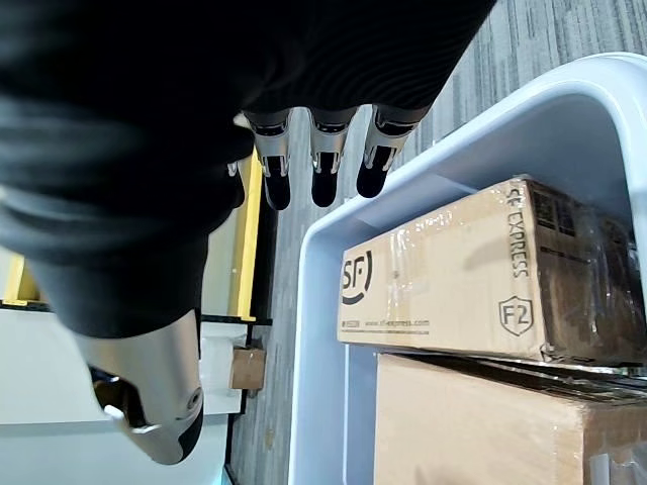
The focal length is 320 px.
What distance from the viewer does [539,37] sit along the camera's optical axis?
62.9 cm

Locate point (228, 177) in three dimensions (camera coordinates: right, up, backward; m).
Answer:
(-0.016, 0.016, -0.064)

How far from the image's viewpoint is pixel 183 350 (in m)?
0.07

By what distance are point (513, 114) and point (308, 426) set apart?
1.374ft

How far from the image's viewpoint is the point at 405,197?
12.53 inches

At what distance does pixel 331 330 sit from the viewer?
0.45 meters

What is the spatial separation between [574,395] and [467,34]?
0.26m

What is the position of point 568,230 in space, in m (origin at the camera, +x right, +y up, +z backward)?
(0.195, 0.020, -0.240)

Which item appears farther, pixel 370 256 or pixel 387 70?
pixel 370 256

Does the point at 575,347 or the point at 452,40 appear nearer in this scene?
the point at 452,40

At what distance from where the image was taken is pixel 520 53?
66.4cm

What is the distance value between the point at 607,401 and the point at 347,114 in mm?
256

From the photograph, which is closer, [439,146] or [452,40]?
[452,40]

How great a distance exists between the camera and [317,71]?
7.4 centimetres

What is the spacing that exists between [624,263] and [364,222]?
239 mm

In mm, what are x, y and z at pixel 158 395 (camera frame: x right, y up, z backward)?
(-34, -31, -72)

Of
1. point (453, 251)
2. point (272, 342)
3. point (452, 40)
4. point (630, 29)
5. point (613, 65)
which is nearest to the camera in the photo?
point (452, 40)

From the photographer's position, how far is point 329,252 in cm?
46.3

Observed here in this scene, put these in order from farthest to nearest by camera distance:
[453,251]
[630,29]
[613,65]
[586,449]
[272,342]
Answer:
1. [272,342]
2. [630,29]
3. [453,251]
4. [586,449]
5. [613,65]

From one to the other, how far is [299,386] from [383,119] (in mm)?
397

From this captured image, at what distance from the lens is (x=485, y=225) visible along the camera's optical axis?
0.25 metres

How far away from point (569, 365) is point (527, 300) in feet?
0.18

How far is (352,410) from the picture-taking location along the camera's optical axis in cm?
44.9
